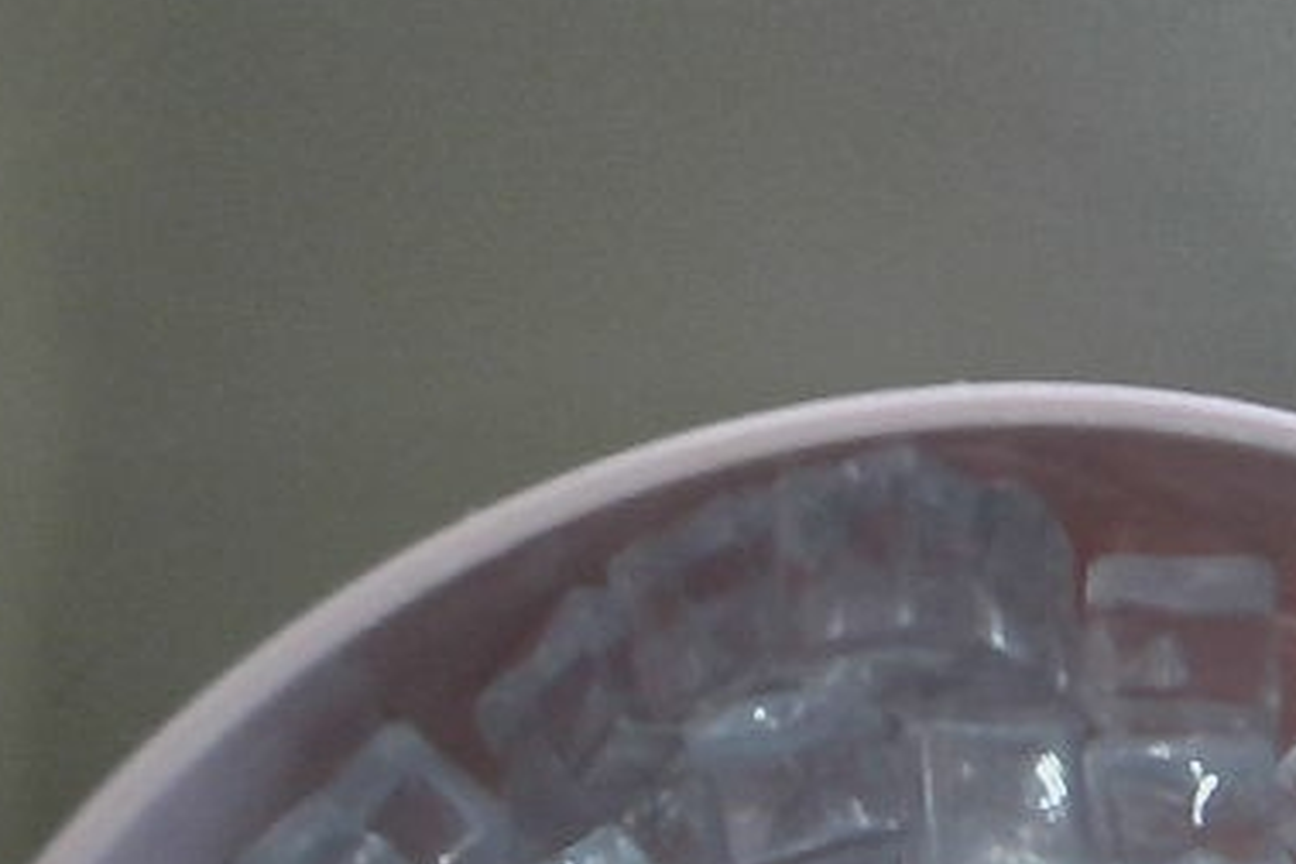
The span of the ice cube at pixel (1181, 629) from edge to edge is 0.022 metres.
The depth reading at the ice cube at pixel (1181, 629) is 0.183 metres.
